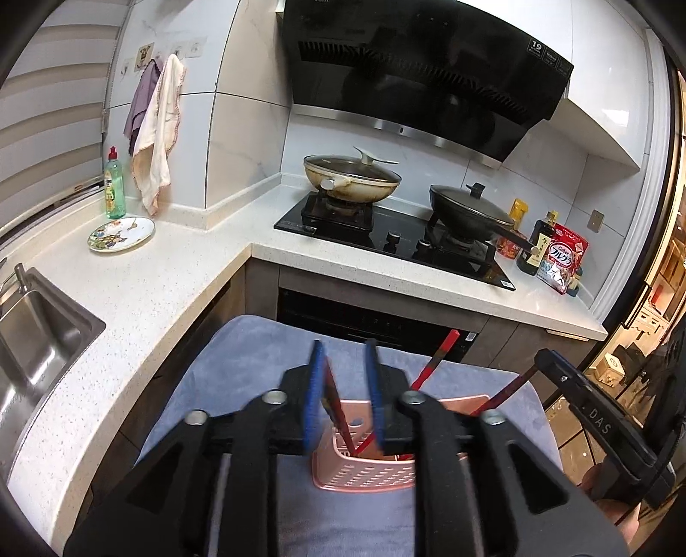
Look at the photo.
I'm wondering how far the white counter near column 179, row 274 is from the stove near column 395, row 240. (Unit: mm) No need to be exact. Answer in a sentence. Between the stove near column 395, row 240 and the white counter near column 179, row 274, the distance is 561 mm.
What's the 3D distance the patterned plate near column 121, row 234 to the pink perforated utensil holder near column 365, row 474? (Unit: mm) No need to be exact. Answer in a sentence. The direct distance between the patterned plate near column 121, row 234 and the pink perforated utensil holder near column 365, row 474 works out to 737 mm.
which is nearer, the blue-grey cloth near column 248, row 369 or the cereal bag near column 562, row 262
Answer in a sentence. Comparing the blue-grey cloth near column 248, row 369 with the cereal bag near column 562, row 262, the nearer to the camera is the blue-grey cloth.
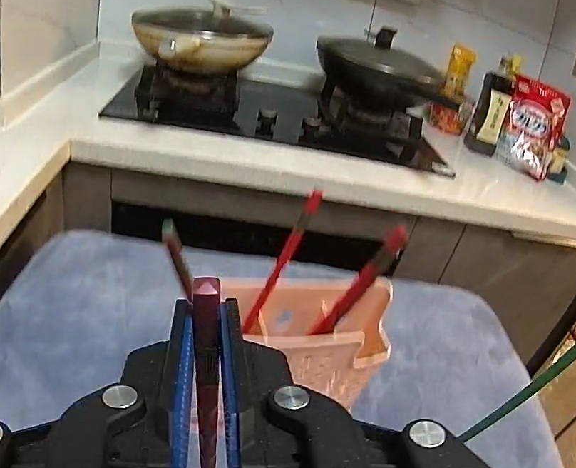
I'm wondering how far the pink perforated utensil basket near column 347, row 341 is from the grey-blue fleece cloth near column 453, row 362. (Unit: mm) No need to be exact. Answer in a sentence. Between the grey-blue fleece cloth near column 453, row 362 and the pink perforated utensil basket near column 347, row 341, the distance is 289 mm.
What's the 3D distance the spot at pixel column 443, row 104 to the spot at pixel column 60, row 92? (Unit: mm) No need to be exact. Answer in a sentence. The direct distance between the spot at pixel column 443, row 104 and the spot at pixel column 60, row 92 works out to 804 mm.
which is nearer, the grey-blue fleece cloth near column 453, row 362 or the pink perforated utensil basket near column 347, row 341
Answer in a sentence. Comparing the grey-blue fleece cloth near column 453, row 362 with the pink perforated utensil basket near column 347, row 341, the nearer to the camera is the pink perforated utensil basket.
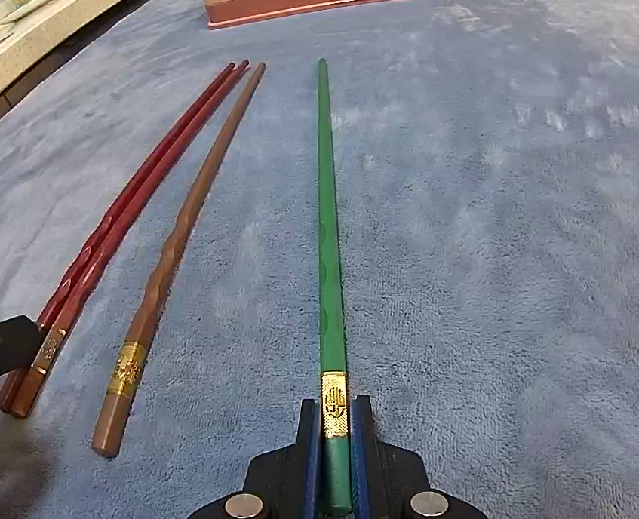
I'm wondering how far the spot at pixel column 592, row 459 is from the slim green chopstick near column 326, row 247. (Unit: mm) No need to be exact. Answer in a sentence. Between the slim green chopstick near column 326, row 247 and the spot at pixel column 592, row 459, the distance is 109 mm.
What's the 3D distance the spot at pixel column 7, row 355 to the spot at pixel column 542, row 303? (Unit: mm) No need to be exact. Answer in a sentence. The direct distance between the spot at pixel column 7, row 355 and the spot at pixel column 542, row 303 works out to 184 mm.
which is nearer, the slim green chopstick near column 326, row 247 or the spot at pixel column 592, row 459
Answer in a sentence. Comparing the slim green chopstick near column 326, row 247 with the spot at pixel column 592, row 459, the nearer to the camera is the spot at pixel column 592, row 459.
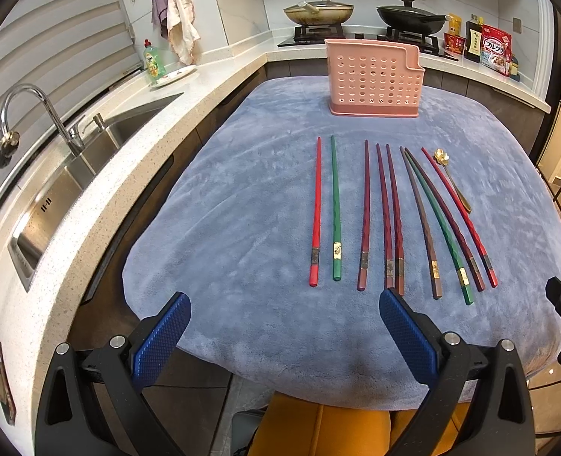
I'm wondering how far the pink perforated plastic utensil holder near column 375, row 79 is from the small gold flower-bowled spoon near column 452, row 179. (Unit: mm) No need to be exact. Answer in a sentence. Between the small gold flower-bowled spoon near column 452, row 179 and the pink perforated plastic utensil holder near column 375, row 79, the distance is 216 mm.
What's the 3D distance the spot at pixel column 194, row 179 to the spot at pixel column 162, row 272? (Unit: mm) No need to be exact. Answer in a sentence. The direct distance between the spot at pixel column 194, row 179 and the spot at pixel column 162, row 272 works out to 157 mm.
